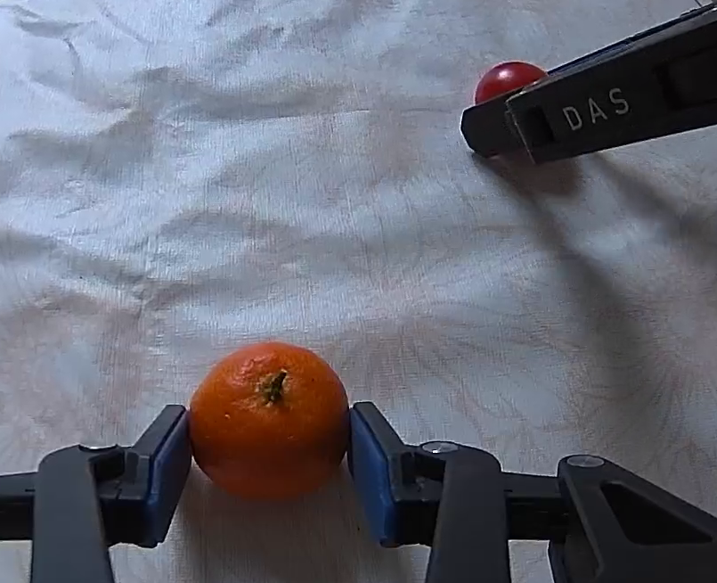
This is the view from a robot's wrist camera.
Is the separation between the surface at (244, 581) and the camera under 7 inches?
Yes

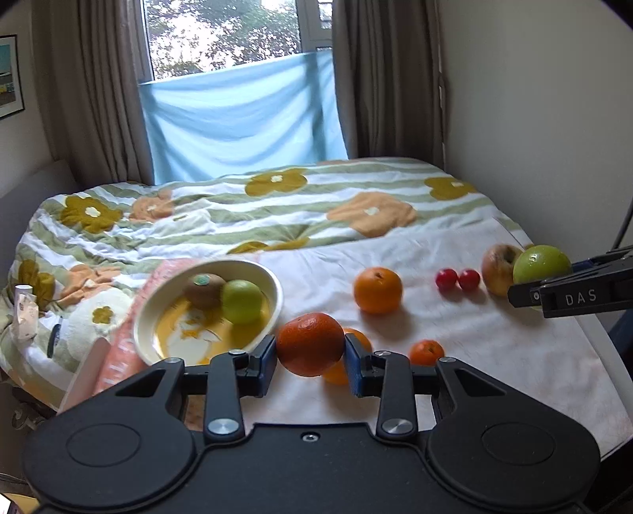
Is the separation between the surface at (375, 57) and the camera under 31 inches?
No

